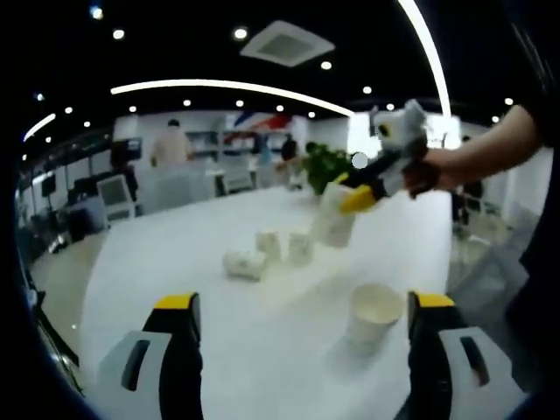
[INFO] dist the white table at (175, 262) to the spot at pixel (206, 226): 10.8 inches
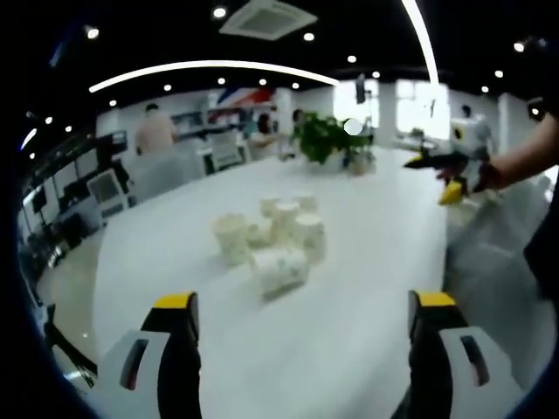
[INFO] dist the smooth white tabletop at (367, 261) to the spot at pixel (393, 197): 14.3 inches
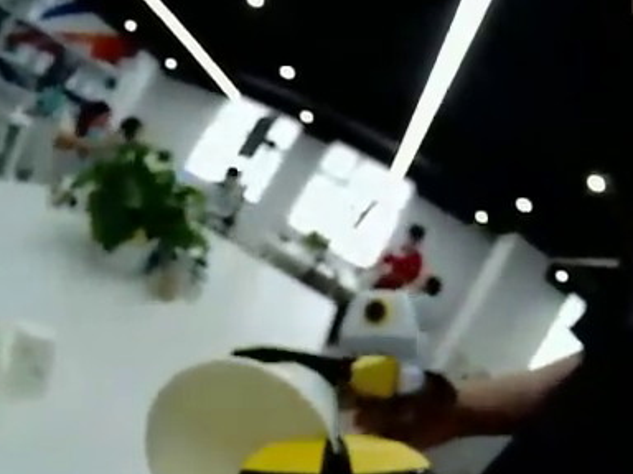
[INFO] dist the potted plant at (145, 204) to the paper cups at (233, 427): 28.6 inches
